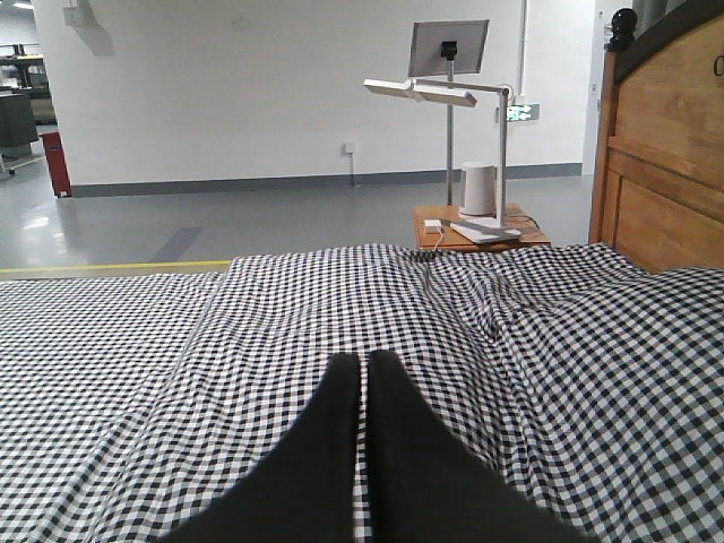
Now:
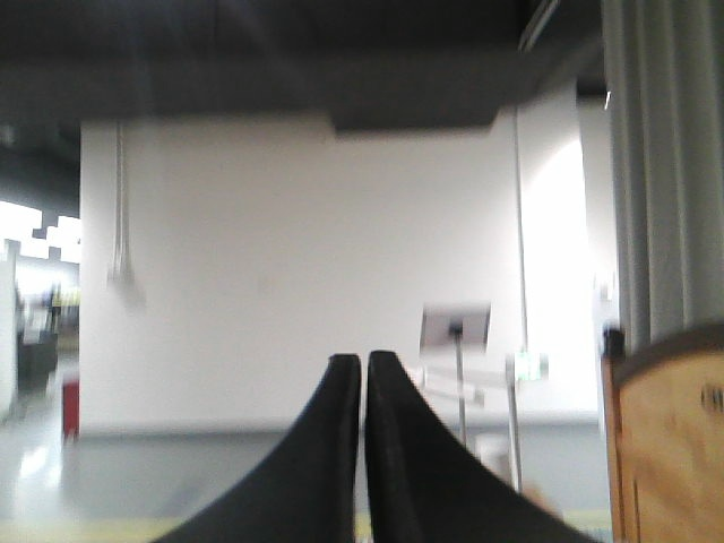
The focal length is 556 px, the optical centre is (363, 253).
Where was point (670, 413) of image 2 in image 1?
[674, 92]
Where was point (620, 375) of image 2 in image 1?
[624, 65]
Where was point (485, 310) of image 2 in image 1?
[482, 22]
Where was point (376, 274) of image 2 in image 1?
[361, 13]
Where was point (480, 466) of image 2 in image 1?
on the gripper
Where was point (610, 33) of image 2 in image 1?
out of view
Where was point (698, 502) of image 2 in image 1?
[688, 179]
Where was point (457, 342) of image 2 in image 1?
[448, 61]
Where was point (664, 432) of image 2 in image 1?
[663, 116]
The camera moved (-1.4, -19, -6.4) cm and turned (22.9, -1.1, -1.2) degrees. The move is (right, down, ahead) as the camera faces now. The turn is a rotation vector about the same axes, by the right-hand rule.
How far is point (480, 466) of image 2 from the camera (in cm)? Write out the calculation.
Same point in image 1: it moves with the camera, so can't triangulate
Depth by eye ≈ 7.4 cm
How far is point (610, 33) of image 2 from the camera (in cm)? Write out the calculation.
Same point in image 1: out of view, so can't triangulate
Depth by eye ≈ 165.5 cm
